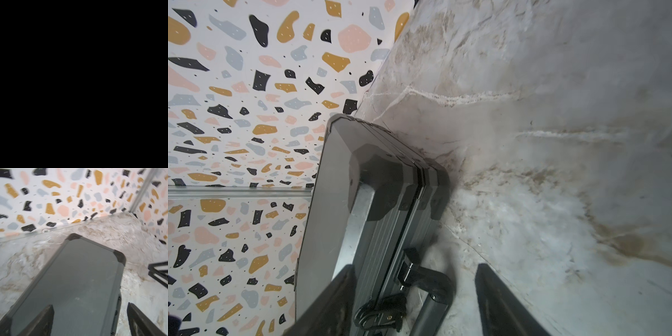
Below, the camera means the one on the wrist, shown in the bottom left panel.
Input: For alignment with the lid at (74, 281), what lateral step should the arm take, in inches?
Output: 1.7 inches left, more or less.
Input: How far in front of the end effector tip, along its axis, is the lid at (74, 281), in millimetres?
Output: Looks like 132 millimetres.
